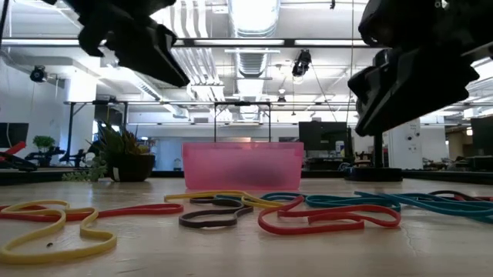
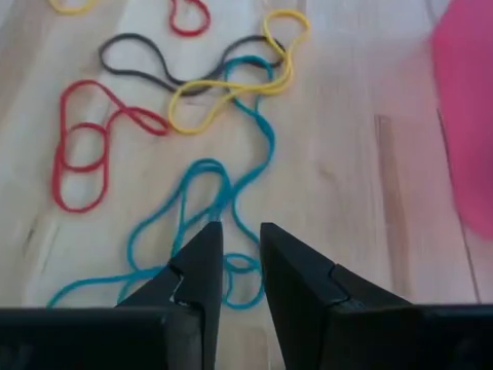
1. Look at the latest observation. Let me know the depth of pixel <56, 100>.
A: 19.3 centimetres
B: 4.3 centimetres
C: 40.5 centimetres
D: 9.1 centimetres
A
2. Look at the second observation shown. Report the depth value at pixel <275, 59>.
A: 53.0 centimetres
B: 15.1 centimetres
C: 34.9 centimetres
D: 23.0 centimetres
D
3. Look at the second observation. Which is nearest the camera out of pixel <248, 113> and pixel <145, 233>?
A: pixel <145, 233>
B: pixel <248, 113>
A
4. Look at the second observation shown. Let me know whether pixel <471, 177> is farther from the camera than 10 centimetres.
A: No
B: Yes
B
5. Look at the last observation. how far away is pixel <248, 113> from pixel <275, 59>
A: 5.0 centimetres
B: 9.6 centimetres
A
